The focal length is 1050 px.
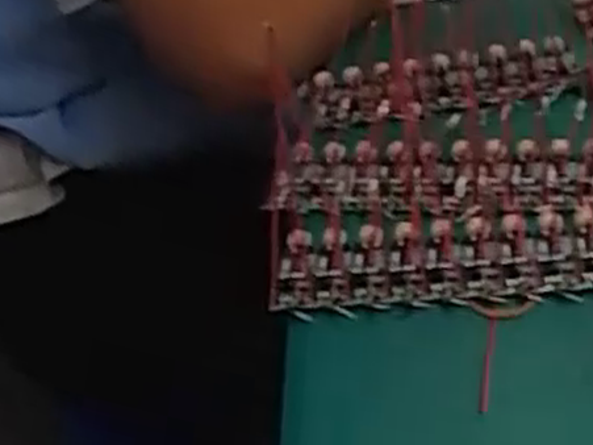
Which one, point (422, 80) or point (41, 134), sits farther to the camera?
point (41, 134)

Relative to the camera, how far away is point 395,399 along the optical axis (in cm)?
41.9

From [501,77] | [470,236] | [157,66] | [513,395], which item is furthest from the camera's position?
[157,66]

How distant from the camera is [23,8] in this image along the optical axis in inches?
27.53

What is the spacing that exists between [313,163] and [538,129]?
0.11 meters

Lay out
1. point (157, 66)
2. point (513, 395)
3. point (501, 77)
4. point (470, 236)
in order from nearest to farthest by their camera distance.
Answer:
point (513, 395) < point (470, 236) < point (501, 77) < point (157, 66)

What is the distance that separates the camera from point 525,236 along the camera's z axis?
442 mm

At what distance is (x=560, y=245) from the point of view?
1.420ft

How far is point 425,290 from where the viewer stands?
0.43 metres

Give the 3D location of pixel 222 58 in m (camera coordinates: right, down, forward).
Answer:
(-0.038, -0.087, 0.578)

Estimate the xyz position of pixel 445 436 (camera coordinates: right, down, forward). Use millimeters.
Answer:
(59, 85, 409)

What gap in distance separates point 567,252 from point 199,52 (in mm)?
254

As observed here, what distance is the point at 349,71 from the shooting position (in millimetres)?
576

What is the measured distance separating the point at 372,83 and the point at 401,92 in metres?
0.02

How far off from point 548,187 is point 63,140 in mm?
376

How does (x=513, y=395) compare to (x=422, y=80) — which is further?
(x=422, y=80)

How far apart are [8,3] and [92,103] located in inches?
3.06

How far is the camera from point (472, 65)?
55.9 centimetres

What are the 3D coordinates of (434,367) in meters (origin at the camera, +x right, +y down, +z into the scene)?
(0.055, 0.058, 0.416)

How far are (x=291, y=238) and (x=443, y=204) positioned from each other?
0.229 feet

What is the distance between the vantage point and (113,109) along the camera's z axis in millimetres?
721

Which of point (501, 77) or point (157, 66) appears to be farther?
point (157, 66)

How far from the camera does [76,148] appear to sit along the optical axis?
0.73 meters
